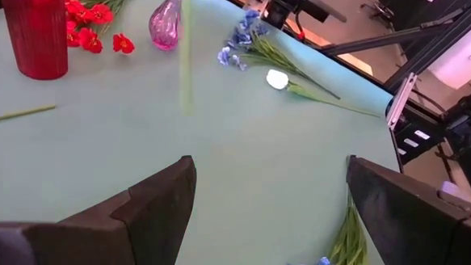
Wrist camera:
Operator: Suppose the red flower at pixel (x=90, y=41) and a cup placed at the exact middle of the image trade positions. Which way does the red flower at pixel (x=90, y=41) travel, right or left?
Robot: right
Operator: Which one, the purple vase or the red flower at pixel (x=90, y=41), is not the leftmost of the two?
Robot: the purple vase
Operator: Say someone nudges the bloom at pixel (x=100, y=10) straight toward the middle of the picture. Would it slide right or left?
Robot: right
